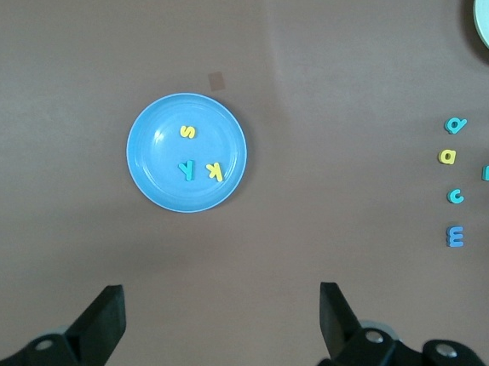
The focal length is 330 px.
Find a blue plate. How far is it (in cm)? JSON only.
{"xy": [169, 153], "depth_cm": 56.3}
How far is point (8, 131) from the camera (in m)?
0.563
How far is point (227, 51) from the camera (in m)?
0.552
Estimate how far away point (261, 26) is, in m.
0.549
